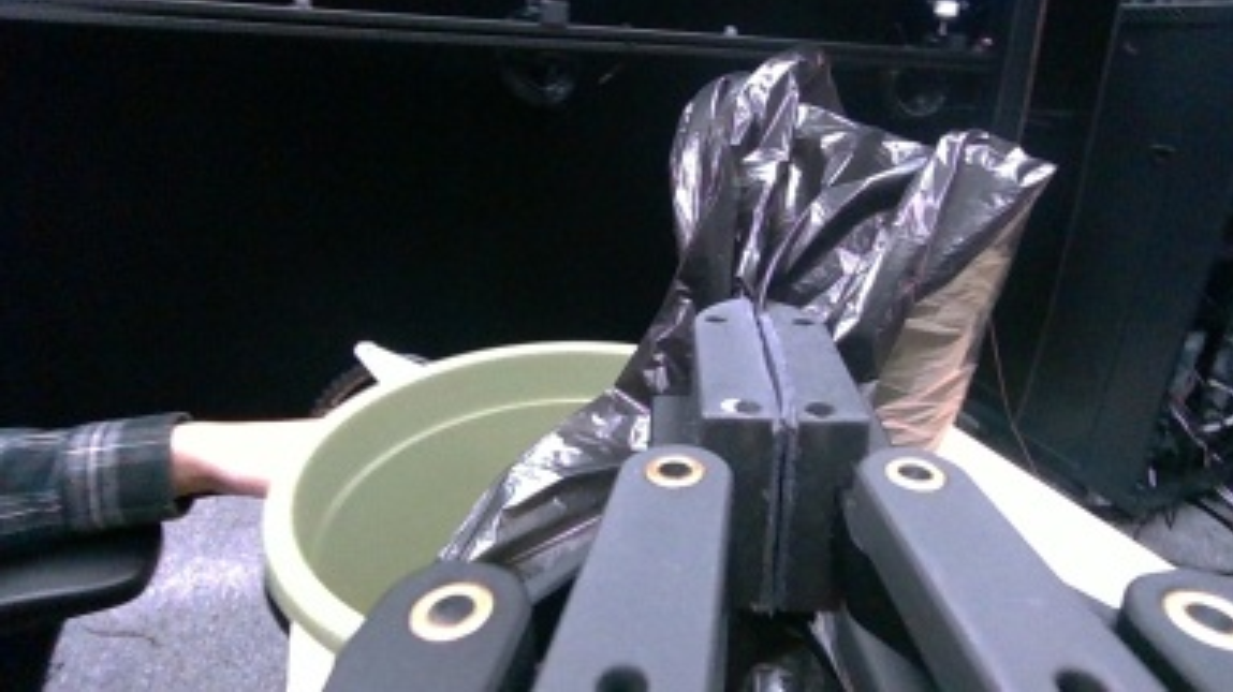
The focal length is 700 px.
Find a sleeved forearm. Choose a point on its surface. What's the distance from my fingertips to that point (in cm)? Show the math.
Where the fingertips would meet: pixel (736, 346), depth ≈ 11.2 cm
Sleeved forearm: pixel (82, 474), depth ≈ 44.2 cm
Ahead = object depth - fingertip depth = 44.2 - 11.2 = 33.0 cm
Right of the fingertips ≈ -39.0 cm
Down from the fingertips ≈ 10.2 cm
Straight-line distance = √(ahead² + right² + down²) = √(33.0² + (-39.0)² + 10.2²) = 52.1 cm
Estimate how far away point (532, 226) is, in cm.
128.2
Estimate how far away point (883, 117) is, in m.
1.482
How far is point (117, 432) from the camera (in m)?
0.459
